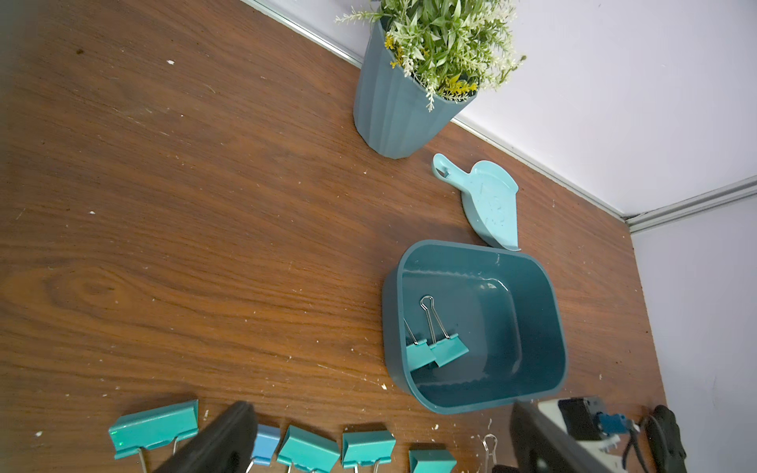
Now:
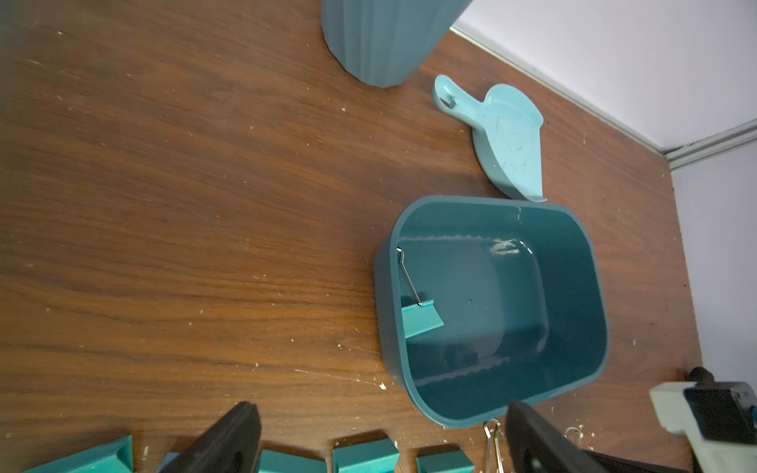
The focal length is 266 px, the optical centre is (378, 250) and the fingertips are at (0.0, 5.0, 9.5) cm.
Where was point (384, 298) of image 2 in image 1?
[390, 316]
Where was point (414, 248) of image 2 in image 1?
[415, 279]
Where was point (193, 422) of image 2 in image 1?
[241, 396]
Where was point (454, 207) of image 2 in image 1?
[445, 249]
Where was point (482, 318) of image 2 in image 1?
[467, 340]
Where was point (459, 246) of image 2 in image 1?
[450, 281]
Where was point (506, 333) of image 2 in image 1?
[489, 354]
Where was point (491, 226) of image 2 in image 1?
[474, 267]
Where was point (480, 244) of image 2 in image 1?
[466, 281]
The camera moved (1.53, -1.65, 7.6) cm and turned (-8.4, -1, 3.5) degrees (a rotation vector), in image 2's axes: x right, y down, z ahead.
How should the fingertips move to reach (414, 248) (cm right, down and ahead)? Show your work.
In image 1: (415, 279)
Lens distortion: small, but non-square pixels can throw off triangulation
Estimated depth ≈ 27.3 cm
Right of the camera = (x − centre x) × depth / focal length = (414 − 378) × 27.3 / 266 = 3.7 cm
Down from the camera = (y − centre y) × depth / focal length = (248 − 250) × 27.3 / 266 = -0.2 cm
From the fingertips = (right, down, depth) − fingertips = (3.7, -0.2, 27.3) − (0.0, 5.0, 9.5) = (3.7, -5.2, 17.8) cm
Is that point where the fingertips would close? no
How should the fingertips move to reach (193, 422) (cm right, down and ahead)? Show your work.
In image 1: (241, 396)
Lens distortion: small
Corrected for the turn = (241, 396) rotated by (8.4, 1, -3.5) degrees = (263, 355)
Parallax in x = 263 − 193 = 70 px
Pixels from centre = 263 − 378 = -115 px
Depth = (focal length × move right − pixels from centre × move ahead) / parallax = (266 × 1.53 − (-115) × 7.6) / 70 = (406.98 − (-874)) / 70 = 1280.98 / 70 = 18.3 cm
Right of the camera ≈ -12.8 cm
Down from the camera ≈ 11.1 cm
From the fingertips = (right, down, depth) − fingertips = (-12.8, 11.1, 18.3) − (0.0, 5.0, 9.5) = (-12.8, 6.1, 8.8) cm
Is that point where the fingertips would close? no
